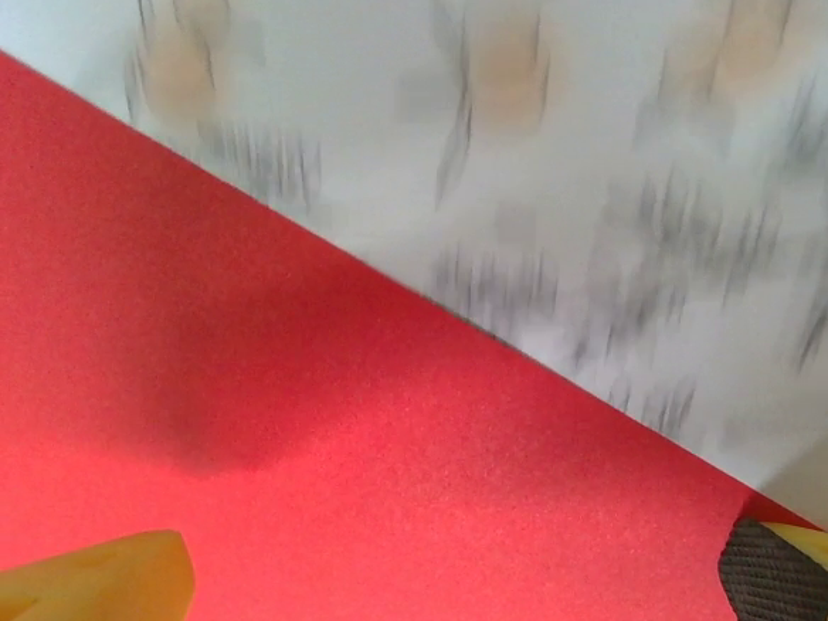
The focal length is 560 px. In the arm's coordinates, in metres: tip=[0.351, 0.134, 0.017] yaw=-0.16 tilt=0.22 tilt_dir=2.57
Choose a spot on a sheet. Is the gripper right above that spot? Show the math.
Sheet: pixel (355, 525)
Spot straight below the gripper: (469, 532)
Gap right in the image ≈ -0.021 m
Gap up in the image ≈ 0.000 m
Image right, in the arm's axes = (cos(yaw), sin(yaw)) = (cos(-0.16), sin(-0.16)) = (0.987, -0.159)
Image up, in the arm's axes = (-sin(yaw), cos(yaw)) = (0.159, 0.987)
Move = gap right × image right + gap up × image up = -0.021 × (0.987, -0.159) + 0.000 × (0.159, 0.987) = (-0.021, 0.003) m
Goal = tip + move = (0.351, 0.134) + (-0.021, 0.003) = (0.330, 0.137) m
Length of the move = √((-0.021)² + 0.003²) = 0.021 m
Lined up (within 0.02 m)? 0.021 ≥ 0.02, so no
